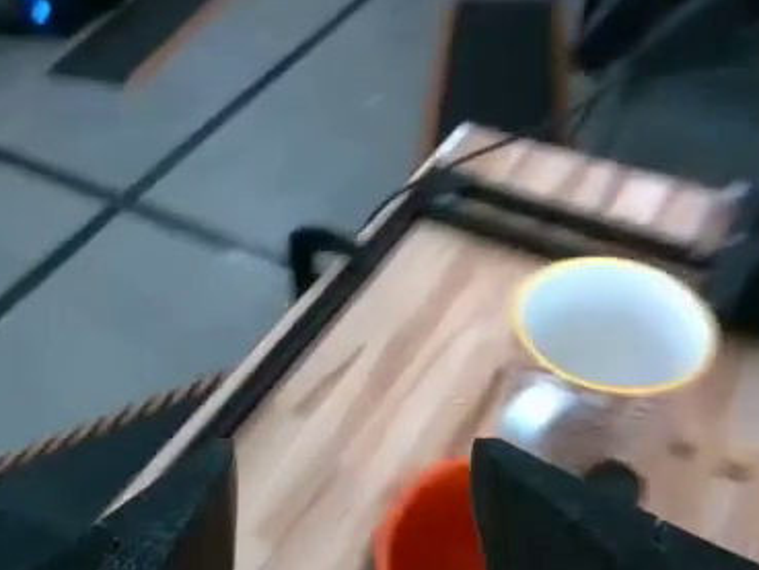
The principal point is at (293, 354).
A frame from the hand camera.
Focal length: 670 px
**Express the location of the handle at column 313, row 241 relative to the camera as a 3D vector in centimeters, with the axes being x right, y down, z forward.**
(2.3, -12.6, 75.3)

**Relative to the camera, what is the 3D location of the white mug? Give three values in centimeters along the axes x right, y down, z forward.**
(14.4, -1.1, 29.7)

